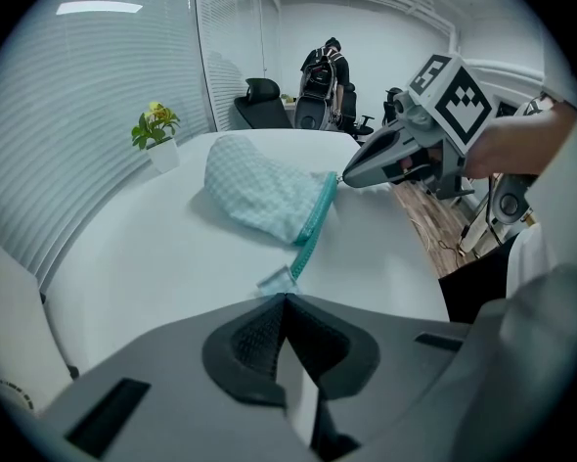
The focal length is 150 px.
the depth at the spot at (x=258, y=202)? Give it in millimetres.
162 millimetres.

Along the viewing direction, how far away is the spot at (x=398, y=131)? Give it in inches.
5.2 inches.

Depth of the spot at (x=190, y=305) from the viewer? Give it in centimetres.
10.3 centimetres.

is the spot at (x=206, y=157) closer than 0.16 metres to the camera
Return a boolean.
False

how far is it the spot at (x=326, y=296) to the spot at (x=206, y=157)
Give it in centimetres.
37.6 centimetres.

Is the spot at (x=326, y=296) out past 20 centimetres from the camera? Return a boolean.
False

